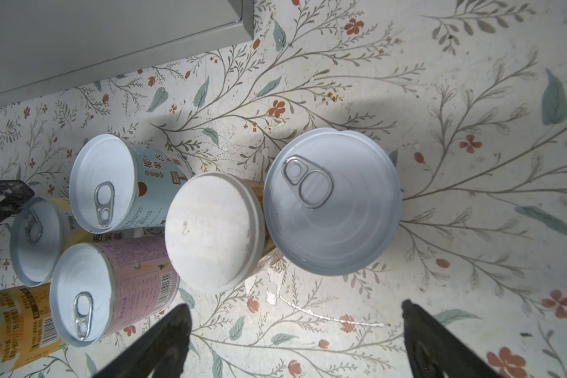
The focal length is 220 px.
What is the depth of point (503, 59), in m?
0.15
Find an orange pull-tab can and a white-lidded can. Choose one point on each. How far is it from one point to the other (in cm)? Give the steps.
Orange pull-tab can: pixel (332, 203), depth ≈ 11.9 cm
White-lidded can: pixel (214, 231), depth ≈ 12.4 cm
Offset across the image ≈ 6.7 cm
Depth offset = 12.4 - 11.9 = 0.5 cm
Straight-line distance = √(offset across the image² + depth offset²) = √(6.7² + 0.5²) = 6.7 cm
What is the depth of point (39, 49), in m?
0.23
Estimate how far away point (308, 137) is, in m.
0.12
